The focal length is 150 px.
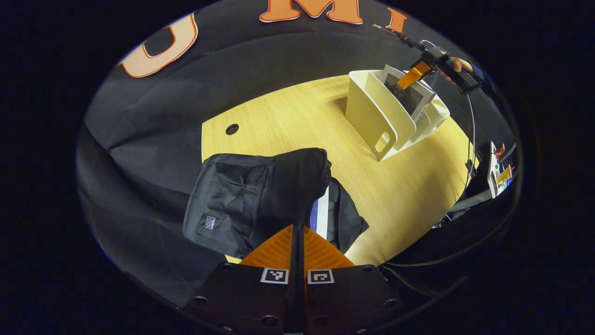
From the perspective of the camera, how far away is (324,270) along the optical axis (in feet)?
0.220

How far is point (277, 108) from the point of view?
0.569 m

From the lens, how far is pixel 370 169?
0.425m

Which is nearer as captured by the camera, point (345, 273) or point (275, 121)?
point (345, 273)

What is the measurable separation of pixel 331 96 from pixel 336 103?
0.200 ft

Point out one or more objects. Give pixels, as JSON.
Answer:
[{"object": "schoolbag", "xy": [260, 195]}]

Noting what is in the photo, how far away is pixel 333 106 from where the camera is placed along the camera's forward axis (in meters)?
0.535

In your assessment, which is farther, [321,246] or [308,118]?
[308,118]

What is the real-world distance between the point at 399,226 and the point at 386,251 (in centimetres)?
9.5

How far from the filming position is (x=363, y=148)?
45.2cm

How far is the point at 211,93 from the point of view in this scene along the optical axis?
452mm

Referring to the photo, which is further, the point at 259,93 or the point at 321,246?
the point at 259,93

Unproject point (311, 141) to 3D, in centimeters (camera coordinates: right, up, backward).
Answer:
(4.7, 11.3, -48.8)

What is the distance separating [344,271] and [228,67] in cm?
64.2

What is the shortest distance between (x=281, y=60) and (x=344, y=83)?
0.337 metres

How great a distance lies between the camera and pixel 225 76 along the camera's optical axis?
0.406m

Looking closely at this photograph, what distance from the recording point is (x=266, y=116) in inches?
22.01

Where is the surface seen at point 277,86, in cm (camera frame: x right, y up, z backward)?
(-8.9, 43.2, -57.1)
